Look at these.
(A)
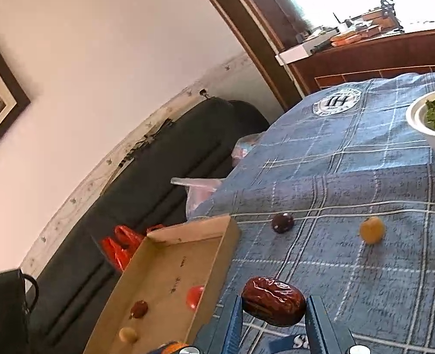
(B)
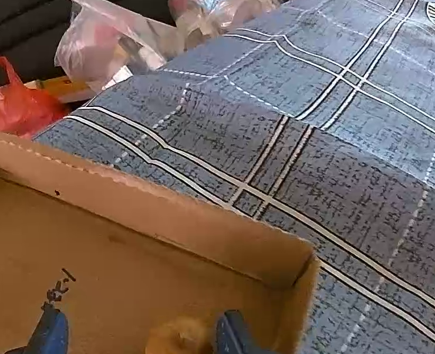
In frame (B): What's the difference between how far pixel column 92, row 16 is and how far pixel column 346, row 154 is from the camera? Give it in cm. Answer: Around 49.2 cm.
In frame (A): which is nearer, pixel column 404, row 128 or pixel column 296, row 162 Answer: Pixel column 404, row 128.
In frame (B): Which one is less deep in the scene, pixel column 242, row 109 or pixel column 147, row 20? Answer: Pixel column 242, row 109.
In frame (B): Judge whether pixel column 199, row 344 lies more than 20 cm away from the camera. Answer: No.
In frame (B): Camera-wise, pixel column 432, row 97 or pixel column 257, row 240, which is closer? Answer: Pixel column 257, row 240.
